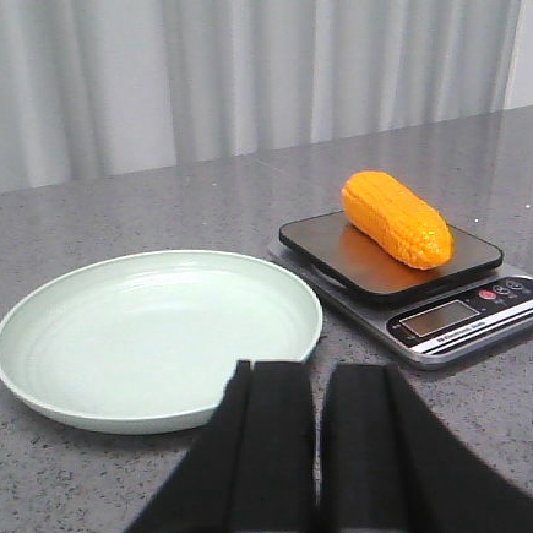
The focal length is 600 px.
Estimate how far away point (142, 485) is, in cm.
29.1
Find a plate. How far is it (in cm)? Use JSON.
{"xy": [128, 343], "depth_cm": 39.1}
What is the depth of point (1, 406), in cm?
34.3
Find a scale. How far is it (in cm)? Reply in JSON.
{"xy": [438, 315], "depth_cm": 39.9}
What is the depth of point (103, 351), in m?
0.384
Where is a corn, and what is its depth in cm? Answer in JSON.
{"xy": [381, 205], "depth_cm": 44.7}
